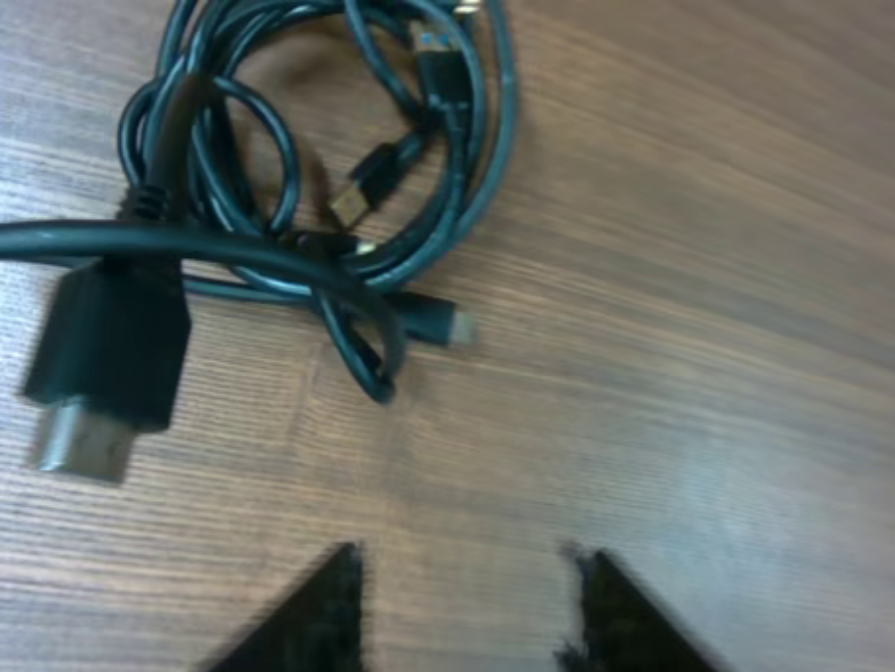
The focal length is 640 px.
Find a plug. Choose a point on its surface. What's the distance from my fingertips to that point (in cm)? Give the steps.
Where the fingertips would meet: pixel (475, 579), depth: about 9.5 cm
Plug: pixel (108, 365), depth: about 9.4 cm
Ahead = object depth - fingertip depth = 9.4 - 9.5 = -0.1 cm
Right of the fingertips: about -5.5 cm
Down from the fingertips: about -3.2 cm
Distance = sqrt(ahead^2 + right^2 + down^2) = sqrt((-0.1)^2 + (-5.5)^2 + (-3.2)^2) = 6.4 cm
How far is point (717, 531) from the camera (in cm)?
27.9
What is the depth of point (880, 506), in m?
0.31
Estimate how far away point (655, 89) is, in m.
0.27
